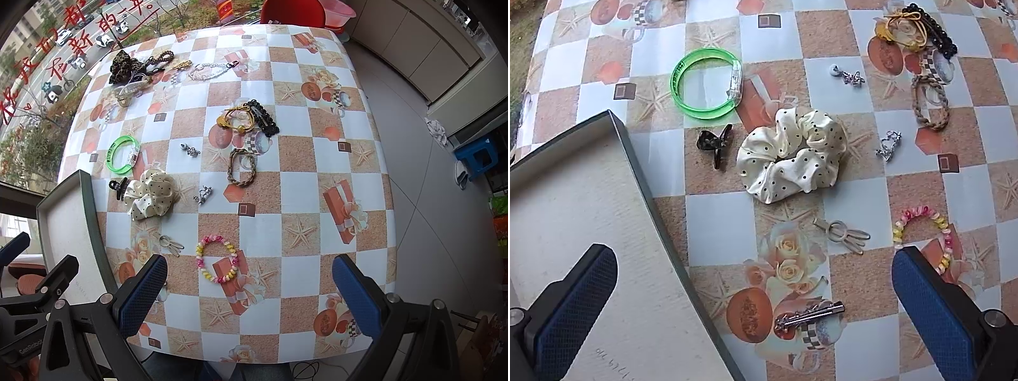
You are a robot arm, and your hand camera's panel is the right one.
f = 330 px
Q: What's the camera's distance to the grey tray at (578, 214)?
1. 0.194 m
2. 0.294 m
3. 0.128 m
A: 2. 0.294 m
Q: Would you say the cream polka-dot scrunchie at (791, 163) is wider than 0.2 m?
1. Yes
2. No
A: 2. No
